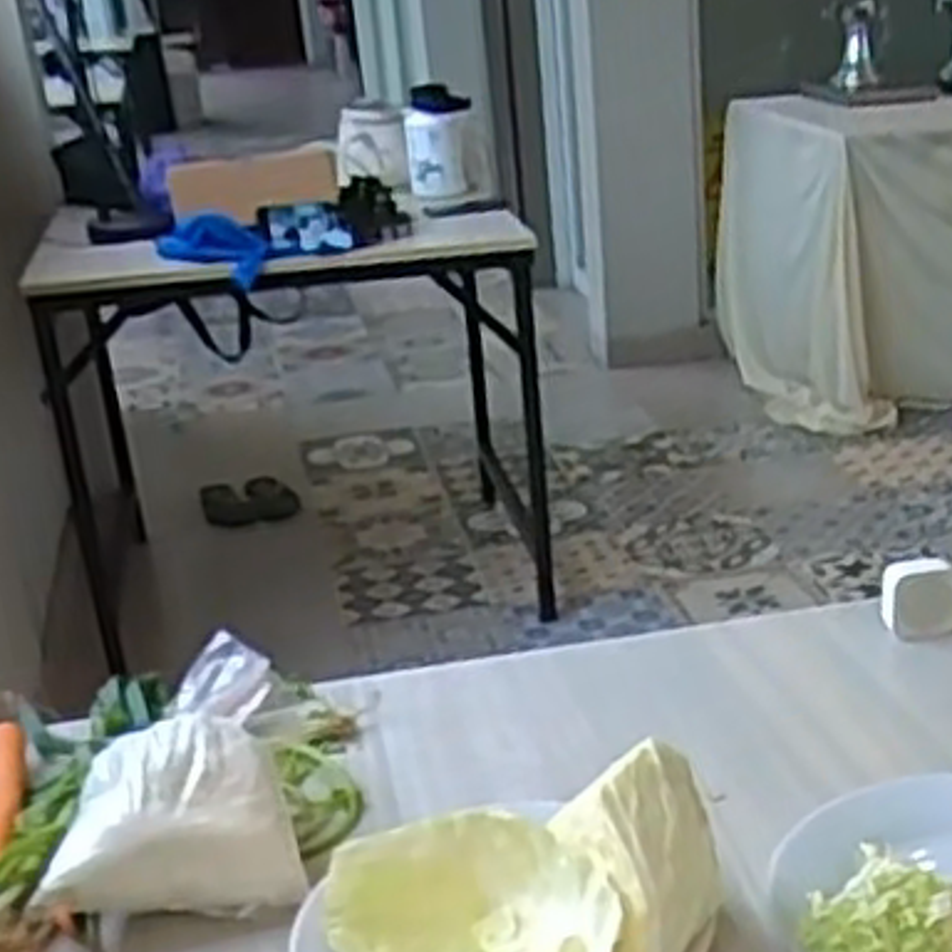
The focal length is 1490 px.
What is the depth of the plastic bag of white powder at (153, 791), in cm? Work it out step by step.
Endpoints: (220, 632), (220, 915)
Real span ~ 15.7 cm
Apparent span = 915 - 632 = 283 px
Distance from the camera = focal length * real span / apparent span = 1490 * 15.7 / 283 = 82.7 cm
